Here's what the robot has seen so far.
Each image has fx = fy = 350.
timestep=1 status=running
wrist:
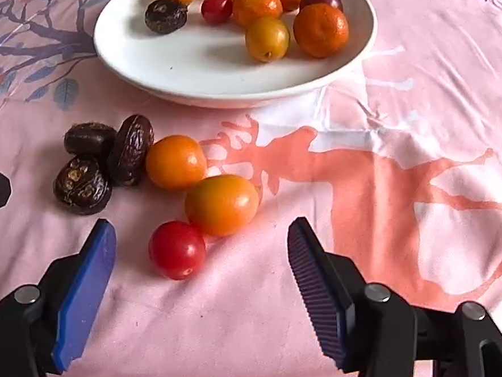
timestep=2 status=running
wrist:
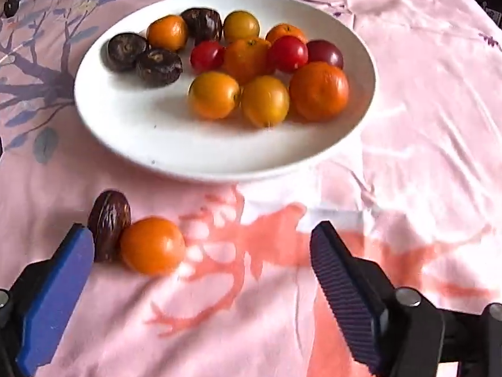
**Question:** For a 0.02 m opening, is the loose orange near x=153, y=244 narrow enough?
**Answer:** no

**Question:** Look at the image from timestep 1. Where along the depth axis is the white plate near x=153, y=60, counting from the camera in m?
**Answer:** 0.304 m

